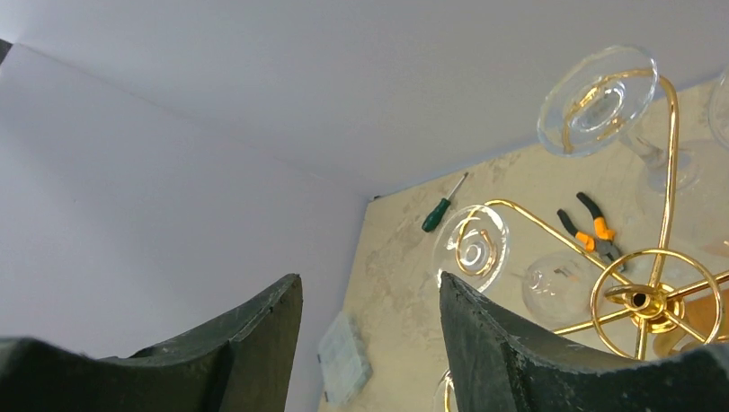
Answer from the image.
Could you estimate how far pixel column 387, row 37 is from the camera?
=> 584 millimeters
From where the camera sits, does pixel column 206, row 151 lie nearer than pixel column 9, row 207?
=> no
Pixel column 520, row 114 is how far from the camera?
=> 668 millimeters
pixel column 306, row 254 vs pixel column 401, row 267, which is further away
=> pixel column 306, row 254
